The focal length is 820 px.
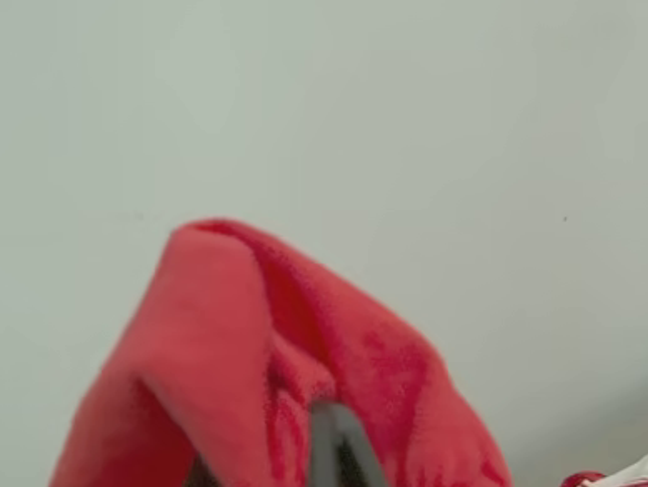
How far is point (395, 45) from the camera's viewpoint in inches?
28.65

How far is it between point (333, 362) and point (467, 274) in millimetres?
755

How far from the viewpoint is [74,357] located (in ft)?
1.77

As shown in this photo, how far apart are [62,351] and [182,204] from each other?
136mm

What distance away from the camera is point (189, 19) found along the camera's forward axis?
1.899 ft

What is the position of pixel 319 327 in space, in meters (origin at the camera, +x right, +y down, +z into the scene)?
(-0.001, 0.011, 0.109)

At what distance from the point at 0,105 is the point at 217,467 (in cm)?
45.7

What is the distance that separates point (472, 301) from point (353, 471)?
2.577 ft

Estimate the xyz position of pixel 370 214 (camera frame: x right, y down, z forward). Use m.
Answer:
(0.040, -0.024, 0.735)

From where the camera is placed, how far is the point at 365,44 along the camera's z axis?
70.4 centimetres

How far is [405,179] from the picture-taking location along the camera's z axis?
761mm

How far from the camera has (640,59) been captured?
3.390 feet

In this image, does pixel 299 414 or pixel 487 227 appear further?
pixel 487 227

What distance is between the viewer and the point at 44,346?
52.2 cm

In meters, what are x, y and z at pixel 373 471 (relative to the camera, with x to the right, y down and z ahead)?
(0.006, 0.025, 0.088)

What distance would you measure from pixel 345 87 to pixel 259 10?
106mm

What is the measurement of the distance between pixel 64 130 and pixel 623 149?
74.2 centimetres

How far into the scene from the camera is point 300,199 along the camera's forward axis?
0.67m

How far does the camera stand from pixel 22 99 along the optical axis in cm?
49.9
